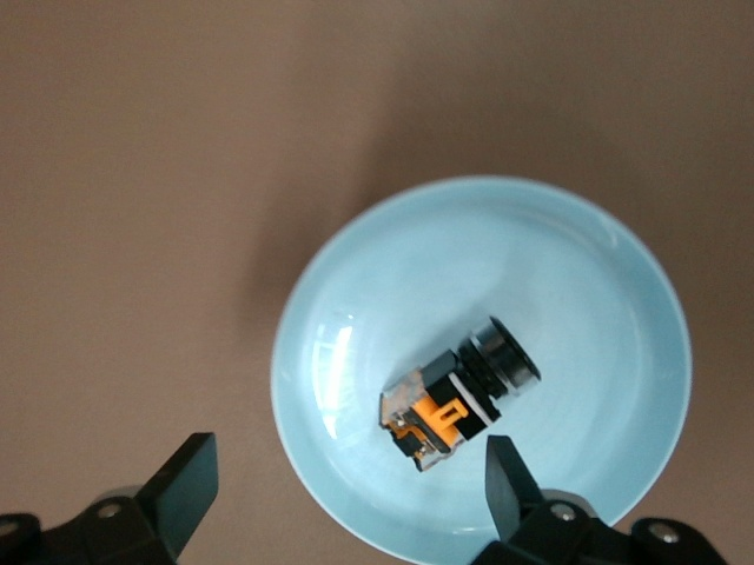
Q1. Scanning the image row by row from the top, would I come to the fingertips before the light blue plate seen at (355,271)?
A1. no

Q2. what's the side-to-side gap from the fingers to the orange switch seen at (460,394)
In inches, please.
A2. 1.7 inches right

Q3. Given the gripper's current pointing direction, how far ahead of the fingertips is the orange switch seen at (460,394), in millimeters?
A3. 26 millimeters

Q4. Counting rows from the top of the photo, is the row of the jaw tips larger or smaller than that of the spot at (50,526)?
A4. smaller

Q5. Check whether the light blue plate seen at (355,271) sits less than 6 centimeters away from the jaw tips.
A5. no

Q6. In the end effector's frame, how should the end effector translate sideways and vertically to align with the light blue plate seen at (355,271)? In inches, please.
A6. 0.1 inches left, 2.6 inches up

